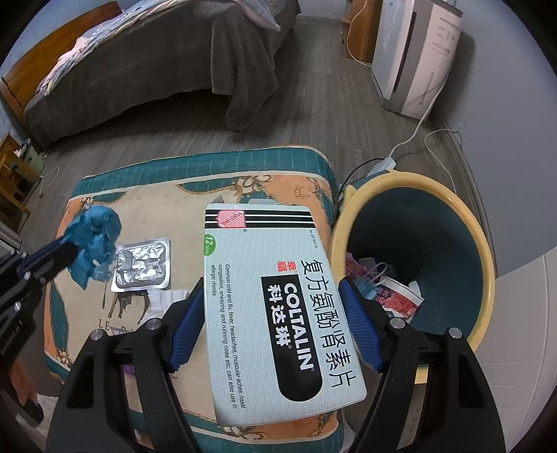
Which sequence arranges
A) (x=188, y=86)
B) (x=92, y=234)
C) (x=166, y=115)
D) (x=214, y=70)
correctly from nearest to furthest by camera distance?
(x=92, y=234) → (x=214, y=70) → (x=188, y=86) → (x=166, y=115)

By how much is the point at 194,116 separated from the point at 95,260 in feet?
2.647

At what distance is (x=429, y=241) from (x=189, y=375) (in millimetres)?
399

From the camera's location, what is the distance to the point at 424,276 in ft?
1.085

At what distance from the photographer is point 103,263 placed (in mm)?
117

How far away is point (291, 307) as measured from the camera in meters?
0.097

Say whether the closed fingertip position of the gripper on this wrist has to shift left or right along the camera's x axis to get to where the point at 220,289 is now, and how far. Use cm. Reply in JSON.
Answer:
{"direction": "left", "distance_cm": 2.7}

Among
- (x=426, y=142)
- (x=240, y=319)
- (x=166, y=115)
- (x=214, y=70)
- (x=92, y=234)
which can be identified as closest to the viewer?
(x=240, y=319)

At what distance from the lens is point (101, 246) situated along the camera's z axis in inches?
4.53

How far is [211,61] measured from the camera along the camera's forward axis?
0.452 meters

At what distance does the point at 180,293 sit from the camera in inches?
8.81

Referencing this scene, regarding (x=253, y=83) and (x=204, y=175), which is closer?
(x=204, y=175)

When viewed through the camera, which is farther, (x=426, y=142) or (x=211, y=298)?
(x=426, y=142)

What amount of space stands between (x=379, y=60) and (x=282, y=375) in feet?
3.771

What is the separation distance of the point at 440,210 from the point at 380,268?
0.184m

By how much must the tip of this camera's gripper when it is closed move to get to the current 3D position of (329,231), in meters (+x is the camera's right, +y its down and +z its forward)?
(0.063, -0.033, 0.119)

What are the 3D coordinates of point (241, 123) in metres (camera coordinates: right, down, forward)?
(-0.116, -0.357, 0.668)

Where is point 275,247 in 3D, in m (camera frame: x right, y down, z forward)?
(0.000, 0.010, 0.119)

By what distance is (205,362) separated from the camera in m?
0.188

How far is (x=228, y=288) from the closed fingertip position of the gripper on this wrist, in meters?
0.039

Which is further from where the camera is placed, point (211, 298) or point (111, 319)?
point (111, 319)

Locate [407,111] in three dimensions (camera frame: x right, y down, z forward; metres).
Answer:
(0.569, -0.503, 0.696)

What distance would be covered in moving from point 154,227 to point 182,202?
54mm

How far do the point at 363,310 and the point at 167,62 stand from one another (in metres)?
0.805

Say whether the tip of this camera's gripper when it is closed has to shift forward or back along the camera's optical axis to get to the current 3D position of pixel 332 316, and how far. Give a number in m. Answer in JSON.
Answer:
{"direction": "back", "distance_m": 0.033}

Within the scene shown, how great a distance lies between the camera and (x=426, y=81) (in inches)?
20.76

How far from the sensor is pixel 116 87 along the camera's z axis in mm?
552
